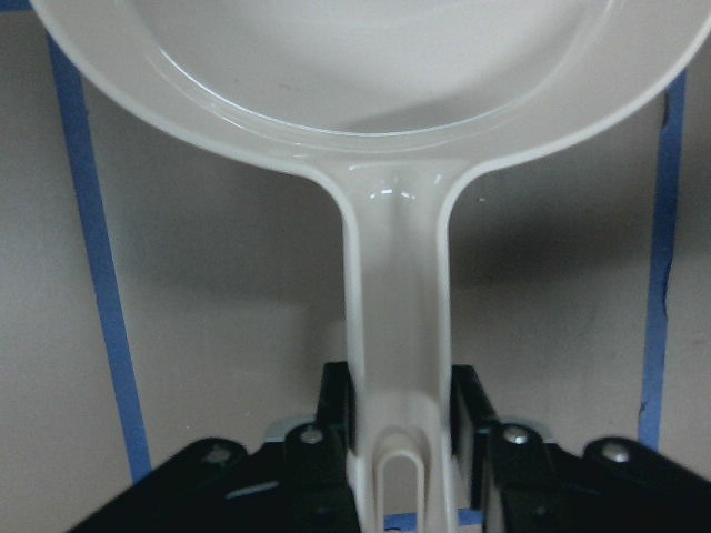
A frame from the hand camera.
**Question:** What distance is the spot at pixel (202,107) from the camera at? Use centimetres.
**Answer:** Somewhere near 18.7 centimetres.

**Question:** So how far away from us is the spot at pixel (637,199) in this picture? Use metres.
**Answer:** Looks like 0.220 metres.

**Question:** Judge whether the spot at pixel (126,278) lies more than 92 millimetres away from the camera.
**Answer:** yes

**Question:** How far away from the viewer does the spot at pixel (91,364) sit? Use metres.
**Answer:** It's about 0.224 metres away.

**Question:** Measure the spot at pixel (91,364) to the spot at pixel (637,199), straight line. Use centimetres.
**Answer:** Estimated: 24.4 centimetres.

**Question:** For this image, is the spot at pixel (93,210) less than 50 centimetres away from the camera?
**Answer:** yes

